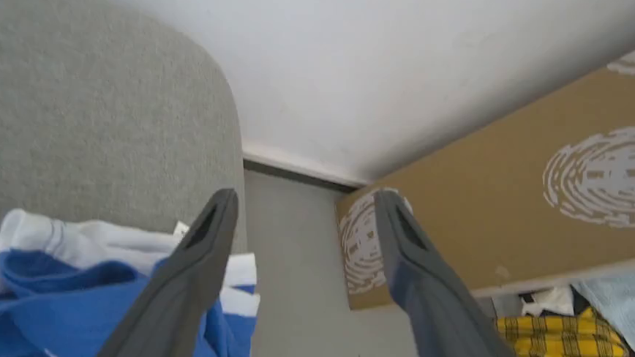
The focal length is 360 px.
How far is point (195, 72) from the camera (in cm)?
33.9
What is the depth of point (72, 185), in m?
0.210
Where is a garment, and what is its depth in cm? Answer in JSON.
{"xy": [62, 271], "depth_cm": 14.8}
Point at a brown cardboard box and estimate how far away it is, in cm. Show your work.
Location: (615, 181)
Opposite edges: (540, 99), (627, 269)
Size in the image = √((627 - 540)² + (269 - 99)²) = 191 px
Actual size ≈ 23.4 cm
Depth = focal length · actual size / size in the image = 360 · 23.4 / 191 = 44.1 cm
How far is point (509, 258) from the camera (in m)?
0.488
